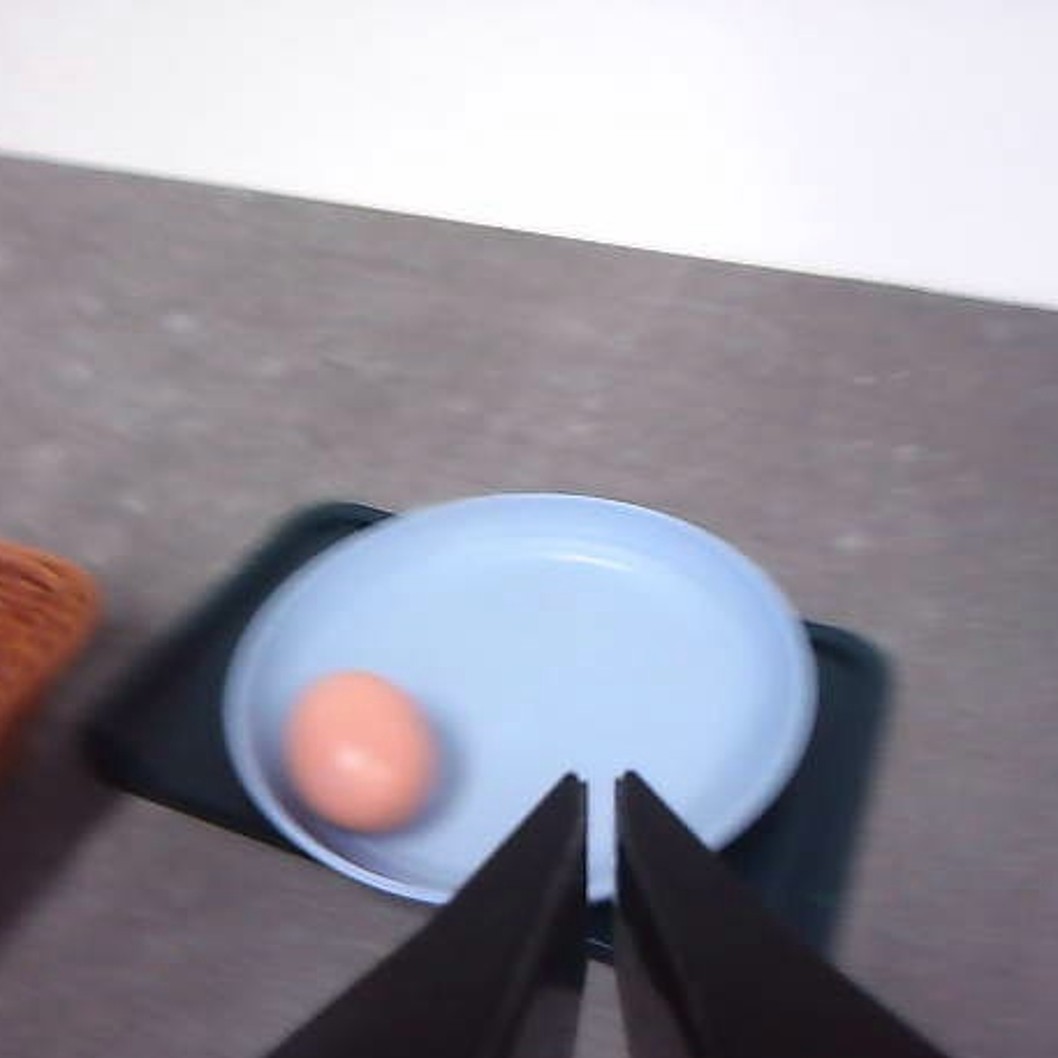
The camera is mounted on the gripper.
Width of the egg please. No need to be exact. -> Around 2 inches, I'd say.
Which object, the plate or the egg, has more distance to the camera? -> The plate is further.
